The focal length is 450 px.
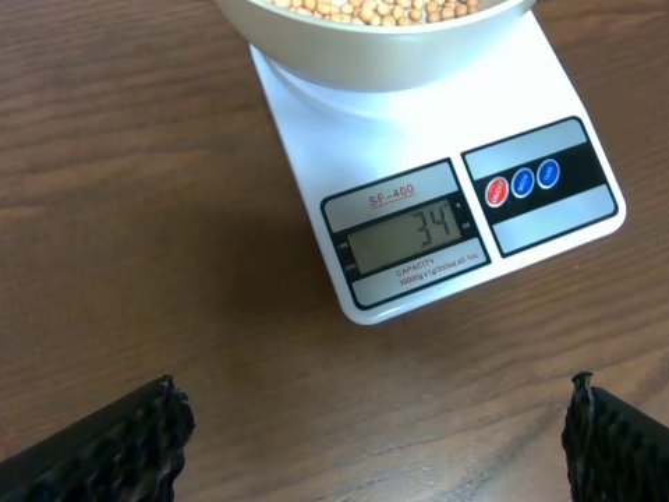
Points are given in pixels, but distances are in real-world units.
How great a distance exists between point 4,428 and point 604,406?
24.3 cm

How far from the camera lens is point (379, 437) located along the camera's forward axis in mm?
206

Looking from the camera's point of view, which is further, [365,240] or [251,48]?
[251,48]

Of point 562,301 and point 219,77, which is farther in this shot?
point 219,77

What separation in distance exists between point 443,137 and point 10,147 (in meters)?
0.22

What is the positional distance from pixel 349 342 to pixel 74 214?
152mm

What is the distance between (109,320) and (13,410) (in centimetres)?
5.4

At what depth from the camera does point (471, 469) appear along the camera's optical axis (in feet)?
0.66

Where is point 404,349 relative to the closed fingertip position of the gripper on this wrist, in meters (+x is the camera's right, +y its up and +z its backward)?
(0.025, -0.013, -0.121)

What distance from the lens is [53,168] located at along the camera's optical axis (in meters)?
0.25

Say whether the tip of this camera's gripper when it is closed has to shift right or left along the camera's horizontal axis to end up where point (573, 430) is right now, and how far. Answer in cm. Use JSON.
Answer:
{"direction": "right", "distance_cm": 4.2}

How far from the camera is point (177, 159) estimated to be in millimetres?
246

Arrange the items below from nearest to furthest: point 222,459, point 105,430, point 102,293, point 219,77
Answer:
point 105,430 → point 222,459 → point 102,293 → point 219,77

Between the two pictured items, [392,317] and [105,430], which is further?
[392,317]

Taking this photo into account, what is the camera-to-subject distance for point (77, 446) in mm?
69

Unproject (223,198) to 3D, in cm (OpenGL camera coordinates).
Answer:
(-5.6, 2.7, -23.9)

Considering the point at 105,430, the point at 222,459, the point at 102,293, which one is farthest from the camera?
the point at 102,293

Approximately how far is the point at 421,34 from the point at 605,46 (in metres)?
0.18

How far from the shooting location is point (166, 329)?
0.732 feet

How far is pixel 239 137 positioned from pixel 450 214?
0.12m

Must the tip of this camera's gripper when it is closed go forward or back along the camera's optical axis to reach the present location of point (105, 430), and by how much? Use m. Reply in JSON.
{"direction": "back", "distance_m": 0.020}

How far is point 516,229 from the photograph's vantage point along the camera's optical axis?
0.21 metres

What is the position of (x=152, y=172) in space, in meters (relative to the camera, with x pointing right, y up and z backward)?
(-0.093, 0.041, -0.244)

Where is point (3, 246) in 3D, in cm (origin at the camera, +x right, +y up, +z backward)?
(-16.1, 0.2, -23.8)

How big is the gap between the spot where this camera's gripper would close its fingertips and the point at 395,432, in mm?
124

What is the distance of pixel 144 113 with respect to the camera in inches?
9.99

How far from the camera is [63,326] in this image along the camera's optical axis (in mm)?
226
